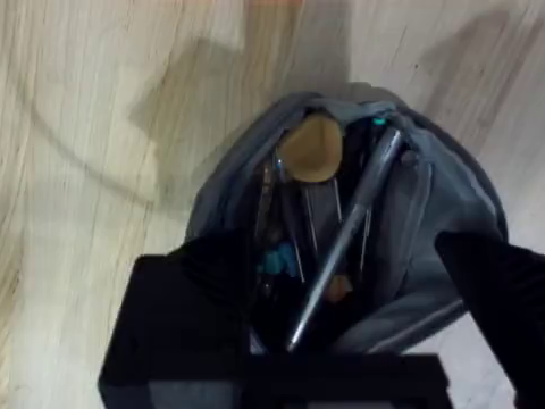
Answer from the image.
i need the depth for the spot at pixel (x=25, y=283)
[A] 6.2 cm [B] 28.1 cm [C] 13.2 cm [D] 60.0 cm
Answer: B
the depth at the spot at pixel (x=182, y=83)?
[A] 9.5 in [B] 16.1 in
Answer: A
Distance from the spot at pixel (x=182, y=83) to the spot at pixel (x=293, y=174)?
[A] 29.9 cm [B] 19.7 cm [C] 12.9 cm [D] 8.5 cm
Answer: D
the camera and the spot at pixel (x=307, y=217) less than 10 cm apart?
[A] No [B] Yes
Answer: A
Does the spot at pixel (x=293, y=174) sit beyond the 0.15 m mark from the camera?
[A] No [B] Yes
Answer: B
